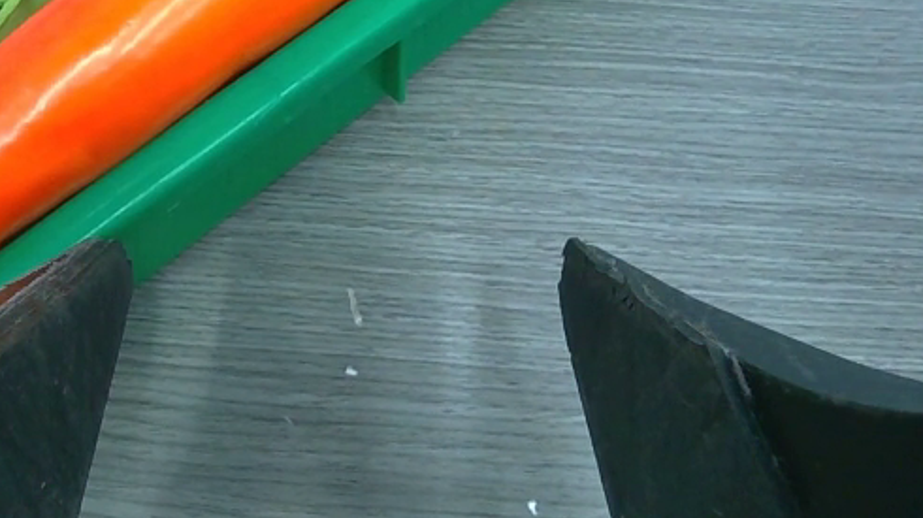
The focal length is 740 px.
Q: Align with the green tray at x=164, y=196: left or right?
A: left
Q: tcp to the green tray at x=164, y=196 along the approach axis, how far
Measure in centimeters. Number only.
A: 1.2
